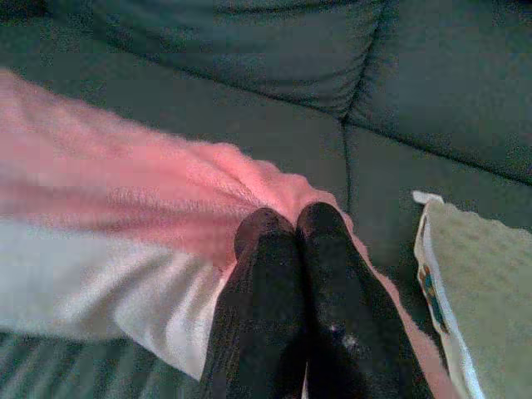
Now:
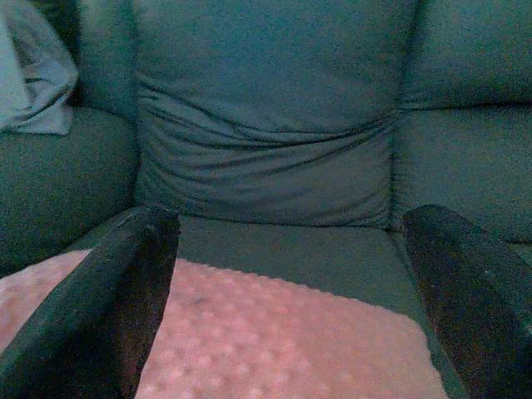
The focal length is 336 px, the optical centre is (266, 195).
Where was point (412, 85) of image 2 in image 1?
out of view
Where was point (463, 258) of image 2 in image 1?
on the gripper
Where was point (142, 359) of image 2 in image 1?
on the gripper
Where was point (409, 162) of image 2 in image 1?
[392, 45]
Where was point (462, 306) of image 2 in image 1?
on the gripper
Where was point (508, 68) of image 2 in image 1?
out of view
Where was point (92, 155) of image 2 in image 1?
out of view
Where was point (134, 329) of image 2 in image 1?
on the gripper
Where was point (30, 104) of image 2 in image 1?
out of view
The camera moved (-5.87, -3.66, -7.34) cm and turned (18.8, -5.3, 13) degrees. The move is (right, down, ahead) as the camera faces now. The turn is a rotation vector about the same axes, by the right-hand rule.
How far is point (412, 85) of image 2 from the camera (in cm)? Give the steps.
Same point in image 1: out of view, so can't triangulate
Depth by eye ≈ 60.2 cm
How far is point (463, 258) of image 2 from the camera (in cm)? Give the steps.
Same point in image 1: it moves with the camera, so can't triangulate
Depth by eye ≈ 7.2 cm
